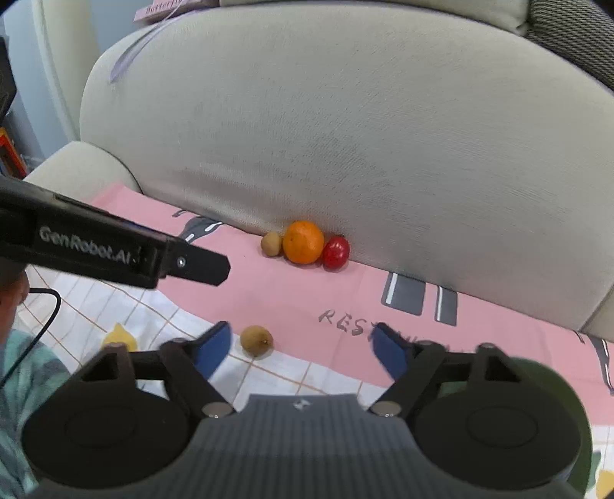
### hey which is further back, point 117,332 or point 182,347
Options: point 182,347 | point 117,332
point 117,332

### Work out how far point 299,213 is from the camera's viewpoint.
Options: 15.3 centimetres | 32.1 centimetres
32.1 centimetres

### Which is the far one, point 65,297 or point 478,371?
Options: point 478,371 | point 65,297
point 65,297

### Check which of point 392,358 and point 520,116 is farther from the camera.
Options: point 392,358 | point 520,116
point 520,116

